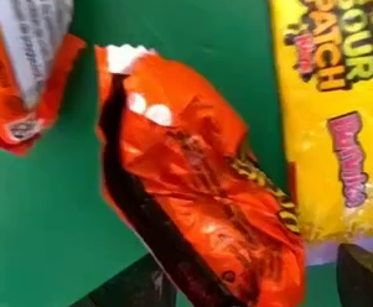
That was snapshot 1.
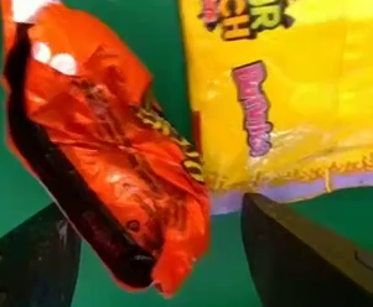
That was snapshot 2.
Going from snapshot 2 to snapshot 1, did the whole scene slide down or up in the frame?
Down
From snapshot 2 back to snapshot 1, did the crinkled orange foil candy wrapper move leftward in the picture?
No
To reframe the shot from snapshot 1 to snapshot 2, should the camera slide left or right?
Right
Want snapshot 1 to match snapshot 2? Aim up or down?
Down
